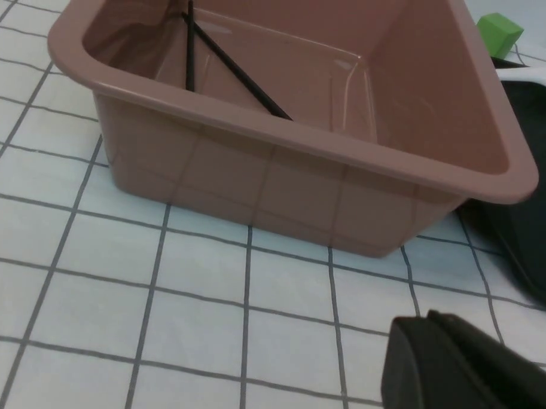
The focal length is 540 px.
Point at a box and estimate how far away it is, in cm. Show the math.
Position in the image: (308, 180)
Edge pixels: (101, 128), (519, 128)
Apparent span = 519 - 101 = 418 px
Real span ≈ 20.8 cm
Depth = focal length × real span / apparent span = 540 × 20.8 / 418 = 26.9 cm
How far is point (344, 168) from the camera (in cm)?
24.4
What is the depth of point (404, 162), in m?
0.230
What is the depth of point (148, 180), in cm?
28.2
